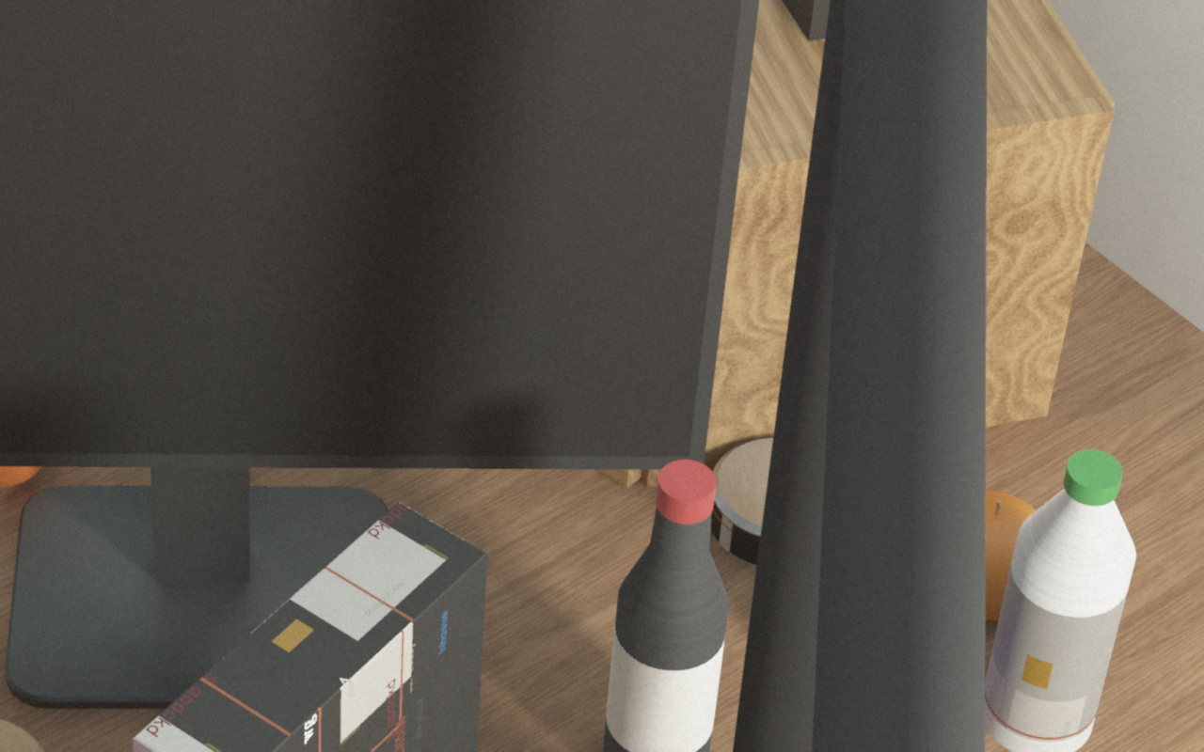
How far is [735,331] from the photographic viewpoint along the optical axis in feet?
6.416

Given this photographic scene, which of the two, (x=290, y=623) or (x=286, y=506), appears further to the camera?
(x=286, y=506)

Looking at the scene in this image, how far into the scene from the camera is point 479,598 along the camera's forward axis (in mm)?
1619

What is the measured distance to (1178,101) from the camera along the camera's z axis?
208.9 centimetres

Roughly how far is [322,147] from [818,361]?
1.158 ft

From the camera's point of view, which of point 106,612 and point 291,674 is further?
point 106,612

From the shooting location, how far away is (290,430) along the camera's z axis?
1841mm

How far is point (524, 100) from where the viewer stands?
1685mm

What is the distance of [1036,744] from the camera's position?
188.6 cm

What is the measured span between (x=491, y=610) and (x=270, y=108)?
39.8cm

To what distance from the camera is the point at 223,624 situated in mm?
1915

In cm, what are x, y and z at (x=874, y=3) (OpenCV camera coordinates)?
(10.0, -13.8, 121.9)

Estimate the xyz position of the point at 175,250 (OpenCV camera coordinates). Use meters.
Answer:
(-0.225, -0.066, 1.744)

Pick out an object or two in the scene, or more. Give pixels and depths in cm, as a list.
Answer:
- monitor [334, 285]: 176.7 cm

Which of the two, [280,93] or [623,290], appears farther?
[623,290]

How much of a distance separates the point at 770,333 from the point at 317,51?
1.369 feet

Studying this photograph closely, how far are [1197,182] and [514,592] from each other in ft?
1.707

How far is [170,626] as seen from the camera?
1912 millimetres
